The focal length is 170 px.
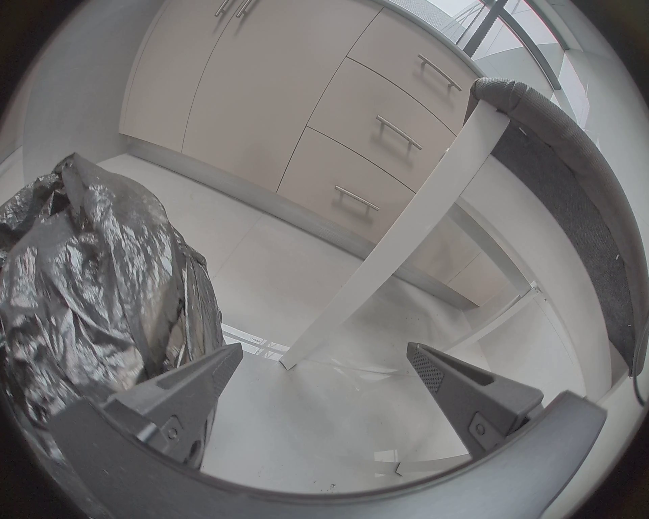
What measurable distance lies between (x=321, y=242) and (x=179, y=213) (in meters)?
0.489

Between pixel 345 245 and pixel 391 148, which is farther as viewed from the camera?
pixel 345 245

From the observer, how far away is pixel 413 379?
0.387 metres

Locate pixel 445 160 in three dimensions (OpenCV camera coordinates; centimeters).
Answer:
(8.4, -6.8, 9.7)

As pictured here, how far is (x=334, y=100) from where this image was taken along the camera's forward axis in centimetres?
35.8

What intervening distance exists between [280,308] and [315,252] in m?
0.267

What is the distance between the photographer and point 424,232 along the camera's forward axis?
0.118 m

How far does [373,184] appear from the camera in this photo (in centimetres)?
49.2

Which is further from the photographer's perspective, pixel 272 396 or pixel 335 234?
pixel 335 234

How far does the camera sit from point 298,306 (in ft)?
1.322

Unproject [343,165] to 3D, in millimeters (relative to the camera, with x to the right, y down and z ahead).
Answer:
(54, -268, 466)

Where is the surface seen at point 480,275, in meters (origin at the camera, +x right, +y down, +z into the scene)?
(0.764, 0.078, 0.682)

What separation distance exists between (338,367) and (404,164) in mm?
557

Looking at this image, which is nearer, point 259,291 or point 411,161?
point 259,291

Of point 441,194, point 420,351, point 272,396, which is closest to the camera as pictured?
point 420,351

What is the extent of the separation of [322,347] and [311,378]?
79mm

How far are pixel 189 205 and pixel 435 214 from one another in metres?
0.616

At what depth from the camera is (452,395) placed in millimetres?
49

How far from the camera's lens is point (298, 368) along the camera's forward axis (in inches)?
11.53

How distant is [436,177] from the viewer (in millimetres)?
102

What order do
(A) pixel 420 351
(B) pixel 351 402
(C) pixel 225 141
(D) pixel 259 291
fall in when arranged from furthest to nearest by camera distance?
(C) pixel 225 141
(D) pixel 259 291
(B) pixel 351 402
(A) pixel 420 351

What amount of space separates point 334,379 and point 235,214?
543mm

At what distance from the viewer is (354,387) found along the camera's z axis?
31.1 centimetres
